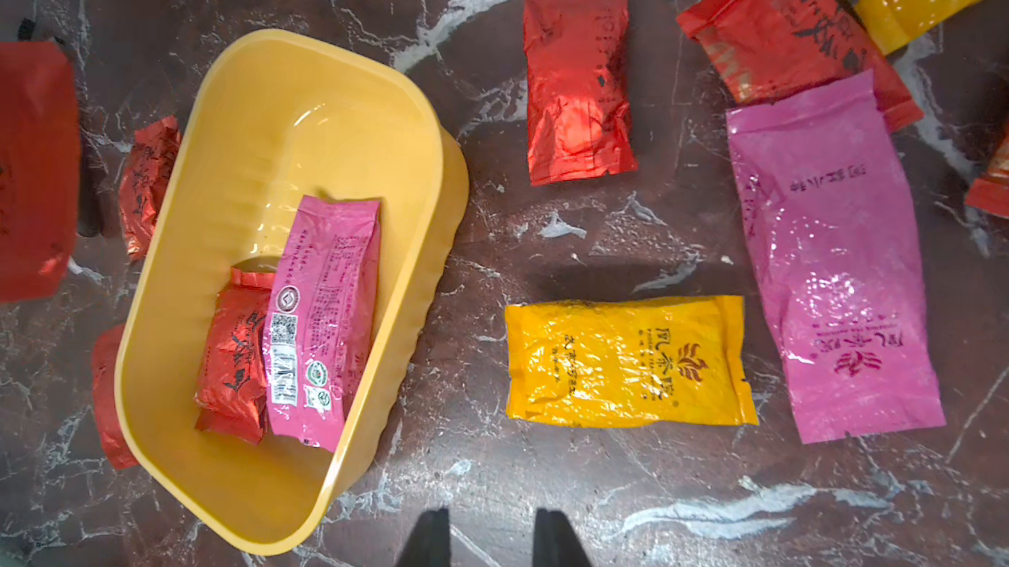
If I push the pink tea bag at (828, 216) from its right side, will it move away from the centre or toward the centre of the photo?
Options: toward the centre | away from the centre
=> toward the centre
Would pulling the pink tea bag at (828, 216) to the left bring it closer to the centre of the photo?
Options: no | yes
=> yes
